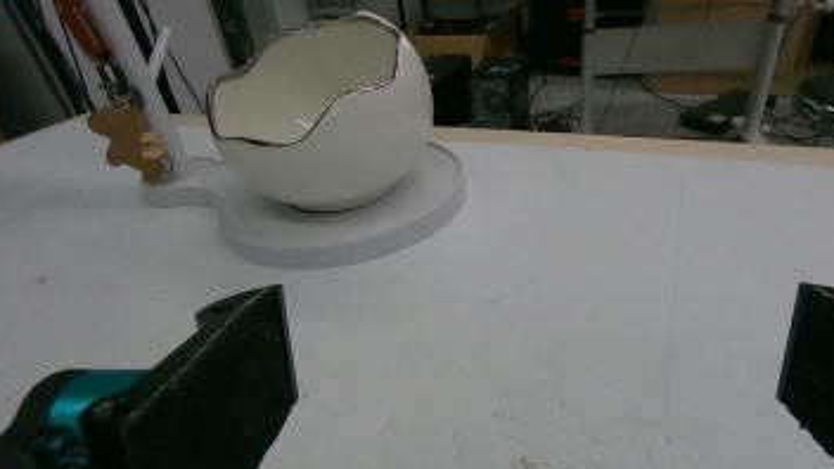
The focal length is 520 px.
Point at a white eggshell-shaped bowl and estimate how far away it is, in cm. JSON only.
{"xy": [316, 166], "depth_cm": 28.2}
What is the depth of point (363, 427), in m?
0.207
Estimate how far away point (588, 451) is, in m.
0.190
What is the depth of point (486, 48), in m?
2.439
